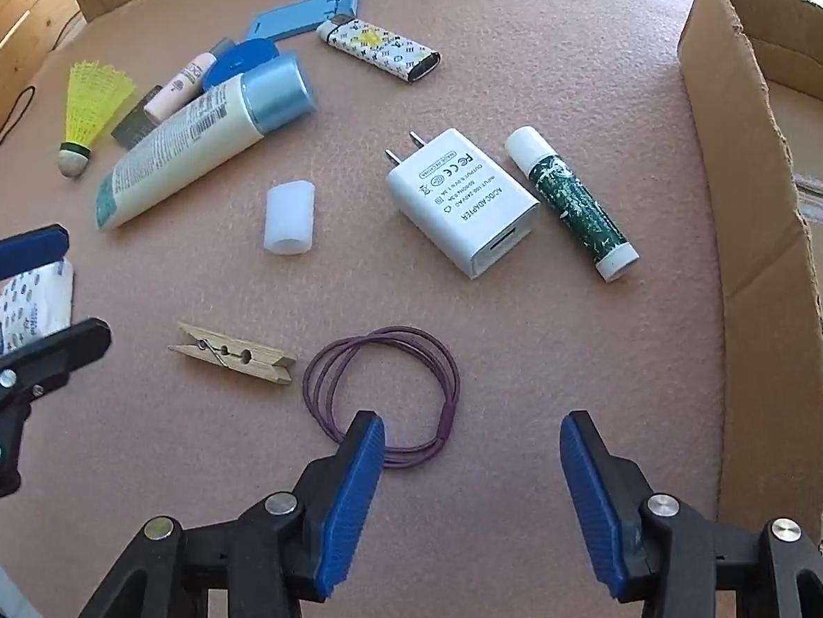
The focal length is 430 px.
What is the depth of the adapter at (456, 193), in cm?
15.8
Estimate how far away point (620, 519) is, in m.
0.074
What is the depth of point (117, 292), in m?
0.172
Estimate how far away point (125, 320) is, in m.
0.167
